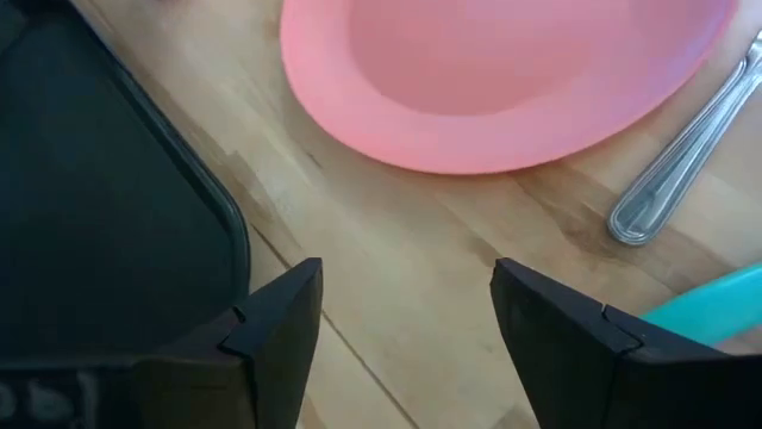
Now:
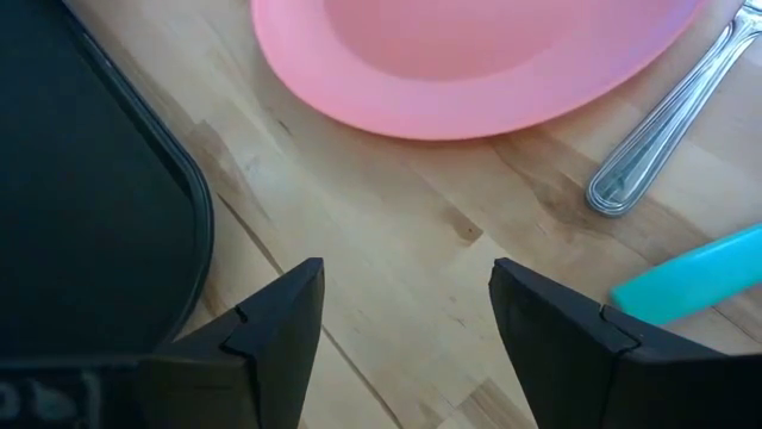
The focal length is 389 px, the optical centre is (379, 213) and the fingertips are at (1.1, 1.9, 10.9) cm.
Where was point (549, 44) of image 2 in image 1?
[567, 79]
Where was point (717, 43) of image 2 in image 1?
[732, 77]
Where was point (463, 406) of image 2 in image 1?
out of view
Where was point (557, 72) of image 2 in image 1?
[576, 105]
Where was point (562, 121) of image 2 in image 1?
[583, 154]
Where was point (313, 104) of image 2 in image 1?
[340, 138]
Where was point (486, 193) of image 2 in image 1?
[510, 223]
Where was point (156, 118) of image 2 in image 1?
[190, 150]
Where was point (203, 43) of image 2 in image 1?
[232, 78]
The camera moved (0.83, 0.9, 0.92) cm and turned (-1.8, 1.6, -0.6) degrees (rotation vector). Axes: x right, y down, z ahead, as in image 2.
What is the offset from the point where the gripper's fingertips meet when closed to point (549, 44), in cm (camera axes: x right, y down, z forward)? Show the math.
In image 1: (567, 79)
Lens distortion: small
Without the rotation = (567, 79) rotated by (1.8, -1.6, 0.6) degrees = (557, 69)
Shift in y = 69 − 44 = 25 px
Pixels from centre = 69 − 213 = -144 px
Depth = (focal length × move down − pixels from centre × move ahead) ÷ shift = (389 × 0.9 − (-144) × 0.92) ÷ 25 = (350.1 − (-132.48)) ÷ 25 = 482.58 ÷ 25 = 19.3 cm
Right of the camera = (x − centre x) × depth ÷ focal length = (549 − 379) × 19.3 ÷ 389 = 8.4 cm
Down from the camera = (y − centre y) × depth ÷ focal length = (44 − 213) × 19.3 ÷ 389 = -8.4 cm
From the fingertips = (right, down, depth) − fingertips = (8.4, -8.4, 19.3) − (1.1, 1.9, 10.9) = (7.3, -10.3, 8.4) cm
Between the fingers? no
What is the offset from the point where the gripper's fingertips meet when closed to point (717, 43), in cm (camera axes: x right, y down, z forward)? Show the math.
In image 1: (732, 77)
Lens distortion: small
Without the rotation = (732, 77) rotated by (1.8, -1.6, 0.6) degrees = (718, 70)
Shift in y = 70 − 43 = 27 px
Pixels from centre = 70 − 213 = -143 px
Depth = (focal length × move down − pixels from centre × move ahead) ÷ shift = (389 × 0.9 − (-143) × 0.92) ÷ 27 = (350.1 − (-131.56)) ÷ 27 = 481.66 ÷ 27 = 17.8 cm
Right of the camera ≈ 15.6 cm
Down from the camera ≈ -7.9 cm
From the fingertips = (right, down, depth) − fingertips = (15.6, -7.9, 17.8) − (1.1, 1.9, 10.9) = (14.5, -9.8, 6.9) cm
Between the fingers? no
